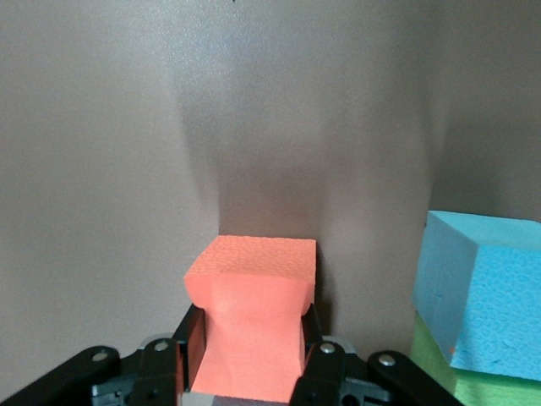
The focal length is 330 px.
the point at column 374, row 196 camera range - 7.4in
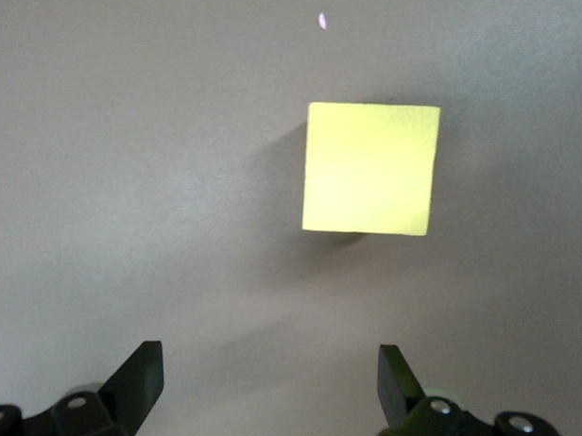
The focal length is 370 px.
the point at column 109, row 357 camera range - 10.6in
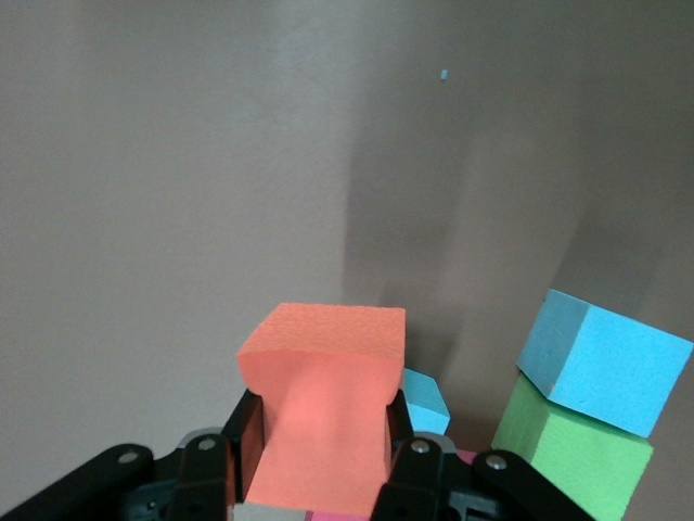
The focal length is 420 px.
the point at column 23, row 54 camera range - 10.9in
